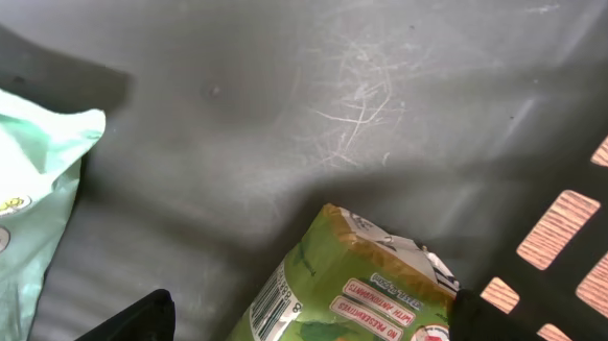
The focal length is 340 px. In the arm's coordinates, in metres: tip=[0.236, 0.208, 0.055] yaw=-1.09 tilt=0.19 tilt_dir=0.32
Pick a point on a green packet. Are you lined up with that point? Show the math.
Green packet: at (346, 314)
Spot straight below the gripper: (303, 308)
Error right in the image ≈ 0.010 m
Error up in the image ≈ 0.005 m
Image right, in the arm's axes = (cos(yaw), sin(yaw)) = (cos(-1.09), sin(-1.09)) = (0.462, -0.887)
Image up, in the arm's axes = (-sin(yaw), cos(yaw)) = (0.887, 0.462)
Move = error right · image right + error up · image up = 0.010 · (0.462, -0.887) + 0.005 · (0.887, 0.462) = (0.009, -0.007) m
Target = tip + move = (0.236, 0.208) + (0.009, -0.007) = (0.245, 0.201) m
Distance to move = √(0.009² + (-0.007)²) = 0.011 m
Lined up (within 0.02 m)? 0.011 < 0.02, so yes
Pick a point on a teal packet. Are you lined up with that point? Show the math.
Teal packet: at (30, 141)
Spot straight below the gripper: (303, 308)
Error right in the image ≈ -0.079 m
Error up in the image ≈ 0.045 m
Image right, in the arm's axes = (cos(yaw), sin(yaw)) = (cos(-1.09), sin(-1.09)) = (0.462, -0.887)
Image up, in the arm's axes = (-sin(yaw), cos(yaw)) = (0.887, 0.462)
Move = error right · image right + error up · image up = -0.079 · (0.462, -0.887) + 0.045 · (0.887, 0.462) = (0.003, 0.091) m
Target = tip + move = (0.236, 0.208) + (0.003, 0.091) = (0.239, 0.299) m
Distance to move = √(0.003² + 0.091²) = 0.091 m
Lined up (within 0.02 m)? 0.091 ≥ 0.02, so no
